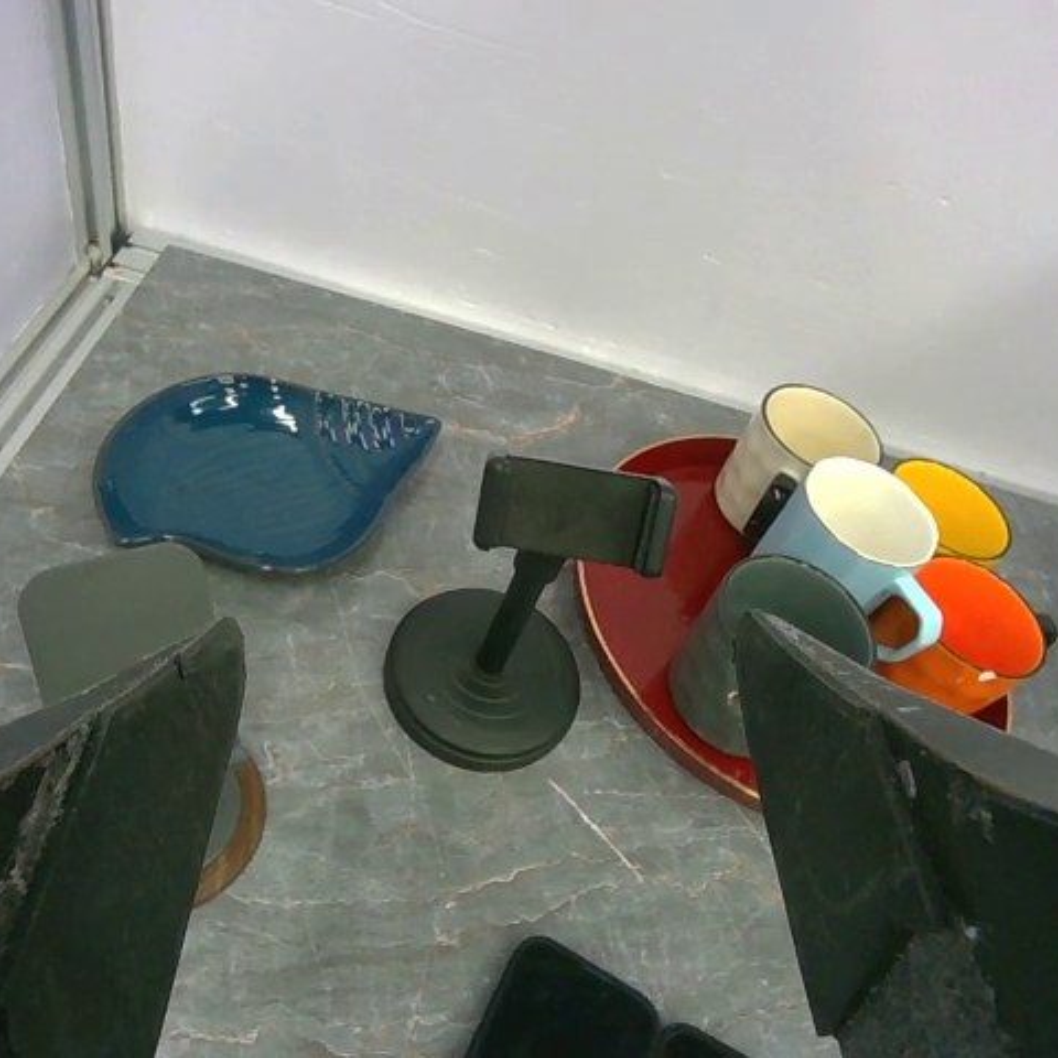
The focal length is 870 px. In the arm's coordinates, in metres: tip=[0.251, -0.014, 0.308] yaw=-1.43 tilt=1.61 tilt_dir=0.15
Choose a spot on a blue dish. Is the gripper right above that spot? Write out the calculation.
Blue dish: pixel (256, 463)
Where the gripper would land: (318, 1030)
Error right in the image: about -0.081 m
Error up in the image: about 0.306 m
Image right, in the arm's axes = (cos(yaw), sin(yaw)) = (cos(-1.43), sin(-1.43)) = (0.140, -0.990)
Image up, in the arm's axes = (-sin(yaw), cos(yaw)) = (0.990, 0.140)
Move = error right * image right + error up * image up = -0.081 * (0.140, -0.990) + 0.306 * (0.990, 0.140) = (0.292, 0.123) m
Target = tip + move = (0.251, -0.014) + (0.292, 0.123) = (0.543, 0.109) m
Length of the move = sqrt(0.292^2 + 0.123^2) = 0.317 m
Lined up (within 0.02 m)? 0.317 >= 0.02, so no
